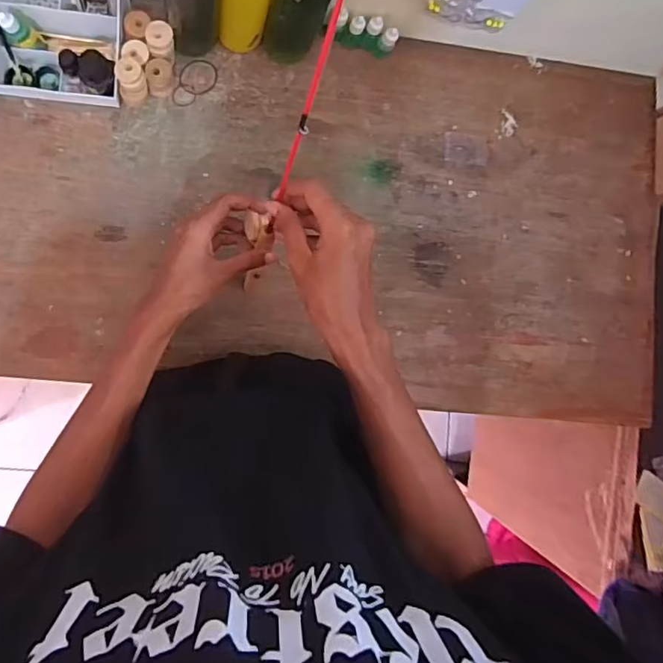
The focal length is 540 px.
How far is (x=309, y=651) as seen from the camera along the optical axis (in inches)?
10.48

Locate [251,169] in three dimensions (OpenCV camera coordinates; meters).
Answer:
(-0.104, -0.211, 0.658)

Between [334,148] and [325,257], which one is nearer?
[325,257]

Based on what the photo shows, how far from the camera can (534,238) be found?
76.3 centimetres

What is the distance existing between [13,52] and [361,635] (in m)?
0.66

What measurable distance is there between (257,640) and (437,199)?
1.933 ft

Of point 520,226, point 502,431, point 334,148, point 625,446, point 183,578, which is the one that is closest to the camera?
point 183,578

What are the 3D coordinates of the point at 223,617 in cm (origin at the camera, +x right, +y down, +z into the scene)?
(-5.1, 12.7, 26.4)

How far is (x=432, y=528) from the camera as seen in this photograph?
1.496 feet

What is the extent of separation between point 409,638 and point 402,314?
1.515ft

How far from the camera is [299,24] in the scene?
58.9cm

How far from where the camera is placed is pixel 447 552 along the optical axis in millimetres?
454

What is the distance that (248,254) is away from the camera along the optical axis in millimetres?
520

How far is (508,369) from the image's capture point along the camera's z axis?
76.0 cm

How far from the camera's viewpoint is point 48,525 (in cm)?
41.8

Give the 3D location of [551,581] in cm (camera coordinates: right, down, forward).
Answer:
(14.9, 16.8, 43.5)

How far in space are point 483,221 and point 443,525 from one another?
0.43 metres

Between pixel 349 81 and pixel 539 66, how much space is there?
0.28 m

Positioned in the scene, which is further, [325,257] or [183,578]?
[325,257]

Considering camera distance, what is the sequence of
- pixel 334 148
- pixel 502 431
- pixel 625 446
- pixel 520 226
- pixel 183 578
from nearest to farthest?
pixel 183 578 → pixel 334 148 → pixel 520 226 → pixel 625 446 → pixel 502 431

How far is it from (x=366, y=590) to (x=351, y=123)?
556 mm

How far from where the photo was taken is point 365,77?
0.68 meters

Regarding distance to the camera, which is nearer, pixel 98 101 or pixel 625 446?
pixel 98 101
